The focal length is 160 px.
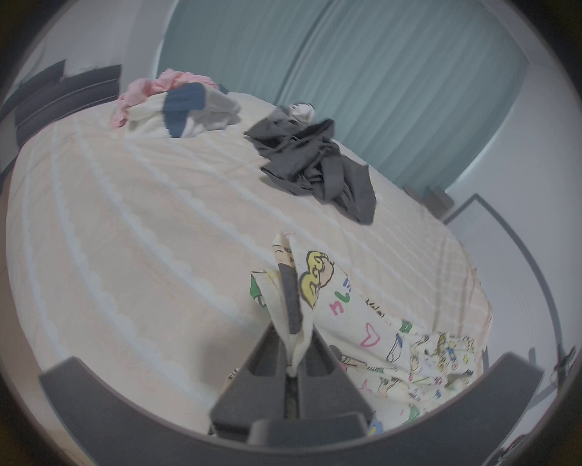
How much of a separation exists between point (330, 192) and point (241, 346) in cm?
29.3

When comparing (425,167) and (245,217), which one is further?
(425,167)

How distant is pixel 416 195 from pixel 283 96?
1503 millimetres

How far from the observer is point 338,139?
1.184 m

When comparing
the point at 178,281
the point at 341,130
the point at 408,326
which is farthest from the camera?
the point at 341,130

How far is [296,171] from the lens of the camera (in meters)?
0.294

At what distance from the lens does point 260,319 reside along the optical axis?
0.472 ft

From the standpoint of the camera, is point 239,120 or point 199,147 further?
point 239,120

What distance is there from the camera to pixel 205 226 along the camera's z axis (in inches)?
7.03

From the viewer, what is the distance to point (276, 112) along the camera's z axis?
438 mm

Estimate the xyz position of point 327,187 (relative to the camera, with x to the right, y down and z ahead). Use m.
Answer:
(0.074, -0.092, 0.306)

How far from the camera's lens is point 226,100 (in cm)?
32.2

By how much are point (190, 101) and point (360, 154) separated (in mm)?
1345

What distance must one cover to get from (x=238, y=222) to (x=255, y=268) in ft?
0.221

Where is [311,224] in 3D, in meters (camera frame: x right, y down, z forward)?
(0.035, -0.014, 0.268)

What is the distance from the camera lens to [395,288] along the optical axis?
0.269 m

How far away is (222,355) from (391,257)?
14.70 inches

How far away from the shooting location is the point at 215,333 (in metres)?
0.118

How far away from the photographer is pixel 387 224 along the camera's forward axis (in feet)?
1.440

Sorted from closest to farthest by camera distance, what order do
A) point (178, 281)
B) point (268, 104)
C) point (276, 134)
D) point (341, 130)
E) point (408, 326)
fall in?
point (178, 281) < point (408, 326) < point (276, 134) < point (268, 104) < point (341, 130)

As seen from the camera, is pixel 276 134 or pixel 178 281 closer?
pixel 178 281

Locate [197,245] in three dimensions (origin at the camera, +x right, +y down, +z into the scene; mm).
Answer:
(-104, 14, 161)

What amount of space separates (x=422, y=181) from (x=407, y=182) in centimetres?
15.8
